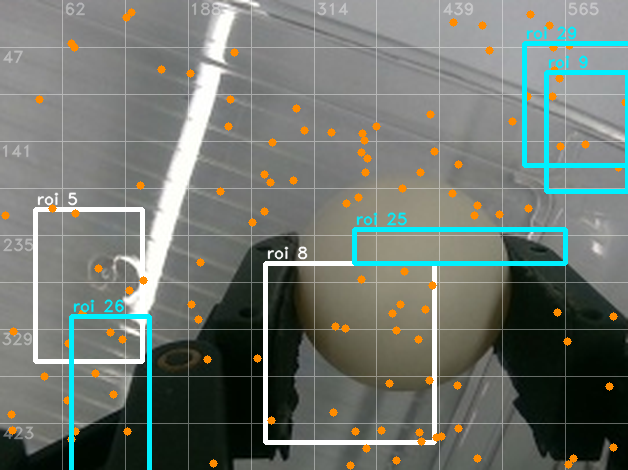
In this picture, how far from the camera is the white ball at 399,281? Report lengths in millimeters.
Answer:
73 millimeters.
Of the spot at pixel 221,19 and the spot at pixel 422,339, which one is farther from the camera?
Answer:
The spot at pixel 221,19.
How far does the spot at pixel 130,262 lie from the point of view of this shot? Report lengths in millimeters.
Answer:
180 millimeters.
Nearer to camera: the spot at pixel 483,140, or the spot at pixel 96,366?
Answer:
The spot at pixel 483,140.
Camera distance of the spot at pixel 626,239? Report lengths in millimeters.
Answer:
157 millimeters.
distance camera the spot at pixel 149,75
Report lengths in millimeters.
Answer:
171 millimeters.
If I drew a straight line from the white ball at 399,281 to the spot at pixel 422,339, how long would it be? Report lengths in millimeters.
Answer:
9 millimeters.
